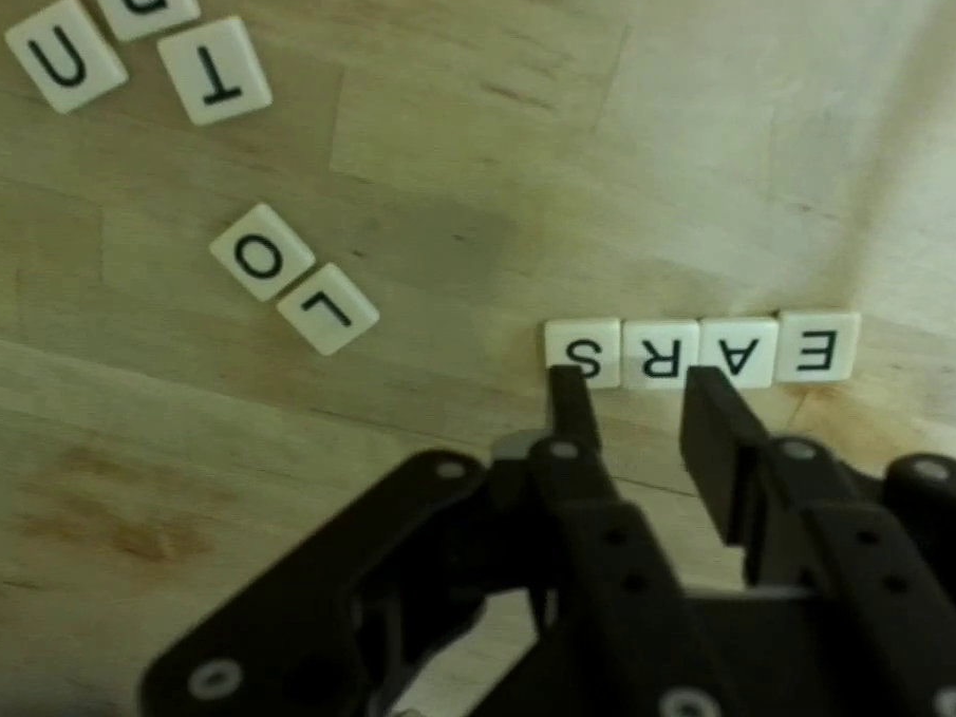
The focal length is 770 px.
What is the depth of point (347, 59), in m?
0.166
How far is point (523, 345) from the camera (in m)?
0.198
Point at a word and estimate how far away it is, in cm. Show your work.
Position in the image: (792, 348)
Endpoints: (545, 357), (856, 347)
Size in pixels = sqrt((856 - 545)^2 + (357 - 347)^2) = 311 px
Actual size ≈ 7.5 cm
Distance = focal length * actual size / size in pixels = 770 * 7.5 / 311 = 18.6 cm
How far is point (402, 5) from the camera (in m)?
0.160
